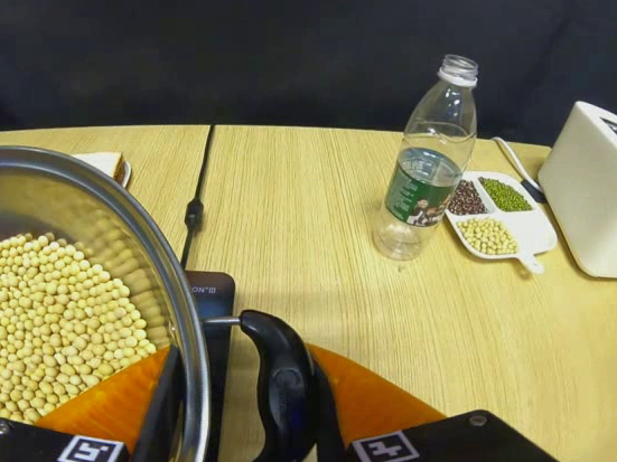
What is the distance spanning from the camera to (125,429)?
7.6 centimetres

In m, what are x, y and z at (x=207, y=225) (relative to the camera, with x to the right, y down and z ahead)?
(-0.101, -0.006, 0.354)

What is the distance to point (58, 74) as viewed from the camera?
0.417m

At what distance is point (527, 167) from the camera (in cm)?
47.9

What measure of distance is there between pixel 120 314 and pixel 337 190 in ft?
0.982

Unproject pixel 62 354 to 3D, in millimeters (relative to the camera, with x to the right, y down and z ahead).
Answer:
(-124, 79, 147)

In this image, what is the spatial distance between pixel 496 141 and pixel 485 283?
347mm

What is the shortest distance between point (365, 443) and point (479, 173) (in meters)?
0.448

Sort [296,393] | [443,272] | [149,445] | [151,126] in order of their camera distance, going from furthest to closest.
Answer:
[151,126] > [443,272] > [296,393] > [149,445]

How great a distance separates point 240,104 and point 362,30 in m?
0.229

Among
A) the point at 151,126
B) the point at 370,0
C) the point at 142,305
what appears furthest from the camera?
the point at 151,126

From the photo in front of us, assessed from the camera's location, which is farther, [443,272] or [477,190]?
[477,190]

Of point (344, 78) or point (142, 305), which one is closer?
point (142, 305)

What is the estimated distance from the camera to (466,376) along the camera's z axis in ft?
0.855

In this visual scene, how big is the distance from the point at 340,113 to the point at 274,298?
376mm

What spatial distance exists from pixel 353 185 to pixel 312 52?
0.763 ft

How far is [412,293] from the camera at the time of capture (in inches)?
12.64

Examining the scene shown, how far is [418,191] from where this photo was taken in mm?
281

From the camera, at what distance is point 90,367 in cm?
14.6

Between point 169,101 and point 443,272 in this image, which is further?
point 169,101

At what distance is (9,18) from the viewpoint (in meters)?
0.310

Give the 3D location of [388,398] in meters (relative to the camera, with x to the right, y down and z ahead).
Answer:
(0.028, 0.060, 0.101)

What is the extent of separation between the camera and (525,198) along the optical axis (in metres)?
0.409
